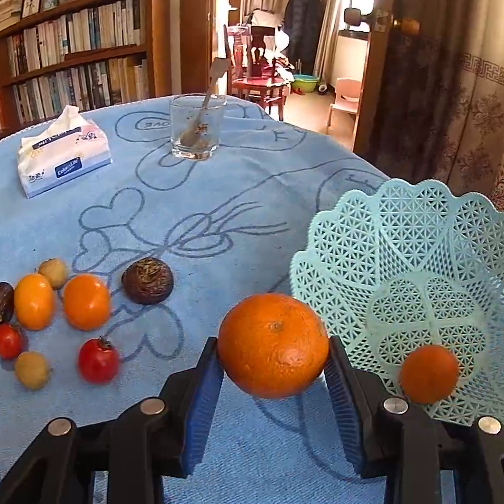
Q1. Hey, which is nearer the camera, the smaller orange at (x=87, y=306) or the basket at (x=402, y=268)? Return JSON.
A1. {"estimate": "smaller orange"}

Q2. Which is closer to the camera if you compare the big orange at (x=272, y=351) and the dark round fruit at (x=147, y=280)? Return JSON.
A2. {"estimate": "big orange"}

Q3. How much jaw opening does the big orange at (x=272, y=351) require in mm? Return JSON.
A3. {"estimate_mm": 37}

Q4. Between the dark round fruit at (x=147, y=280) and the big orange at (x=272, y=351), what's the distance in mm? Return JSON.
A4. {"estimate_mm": 152}

